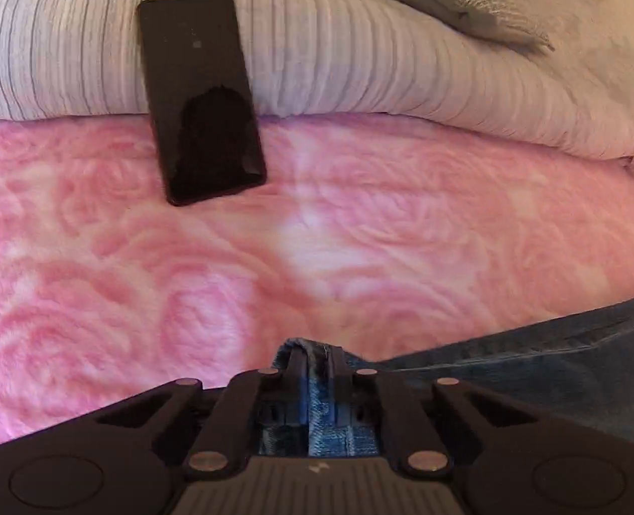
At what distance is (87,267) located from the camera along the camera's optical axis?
198 millimetres

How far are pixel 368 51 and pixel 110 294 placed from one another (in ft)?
0.87

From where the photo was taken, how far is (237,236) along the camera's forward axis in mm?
242

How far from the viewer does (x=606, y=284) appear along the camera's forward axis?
352 millimetres

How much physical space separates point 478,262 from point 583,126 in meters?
0.37

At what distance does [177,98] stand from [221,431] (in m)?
0.23

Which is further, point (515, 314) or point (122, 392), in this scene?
point (515, 314)

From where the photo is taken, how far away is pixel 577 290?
1.067 ft

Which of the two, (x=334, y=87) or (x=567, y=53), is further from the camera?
(x=567, y=53)

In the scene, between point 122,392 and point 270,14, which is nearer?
point 122,392

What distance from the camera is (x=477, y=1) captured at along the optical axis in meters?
0.31

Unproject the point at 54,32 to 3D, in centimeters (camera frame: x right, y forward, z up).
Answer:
(-18.9, 18.5, 16.5)

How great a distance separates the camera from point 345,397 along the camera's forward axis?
0.10 metres

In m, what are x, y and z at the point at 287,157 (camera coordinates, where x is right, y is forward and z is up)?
(-0.023, 0.290, 0.079)

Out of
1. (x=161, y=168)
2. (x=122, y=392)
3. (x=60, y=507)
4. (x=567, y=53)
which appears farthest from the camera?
(x=567, y=53)

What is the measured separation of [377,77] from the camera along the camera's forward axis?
0.30m

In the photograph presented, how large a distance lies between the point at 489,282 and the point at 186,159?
250 millimetres

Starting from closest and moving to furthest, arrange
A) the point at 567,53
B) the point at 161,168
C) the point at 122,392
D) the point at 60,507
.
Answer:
the point at 60,507, the point at 122,392, the point at 161,168, the point at 567,53

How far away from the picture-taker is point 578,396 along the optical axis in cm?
25.0

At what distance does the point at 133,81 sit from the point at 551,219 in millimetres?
441

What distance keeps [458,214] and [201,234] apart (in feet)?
0.72

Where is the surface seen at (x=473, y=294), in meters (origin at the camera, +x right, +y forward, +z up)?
(0.122, 0.274, -0.028)

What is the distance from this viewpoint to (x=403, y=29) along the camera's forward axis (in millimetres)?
285
